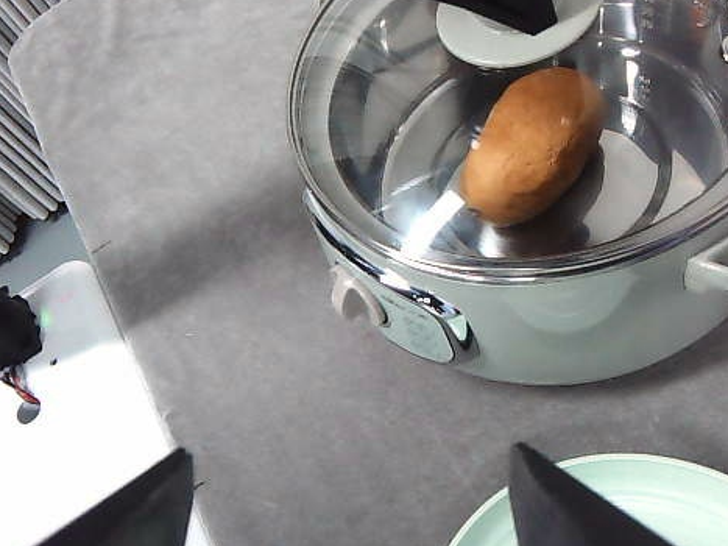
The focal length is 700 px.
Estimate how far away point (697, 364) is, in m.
0.38
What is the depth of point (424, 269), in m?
0.30
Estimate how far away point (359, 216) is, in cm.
33.5
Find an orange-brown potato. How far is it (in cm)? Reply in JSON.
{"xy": [533, 147], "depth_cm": 35.2}
